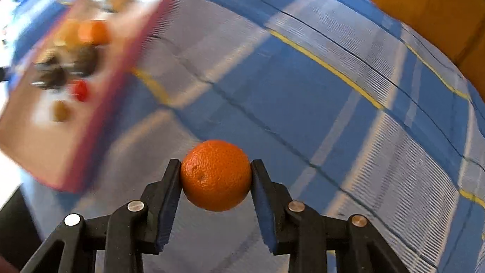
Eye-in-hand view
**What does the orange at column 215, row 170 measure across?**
About 3.6 centimetres across.

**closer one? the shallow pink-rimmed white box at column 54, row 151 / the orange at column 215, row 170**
It's the orange.

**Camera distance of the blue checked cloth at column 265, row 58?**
It's roughly 23.4 centimetres from the lens.

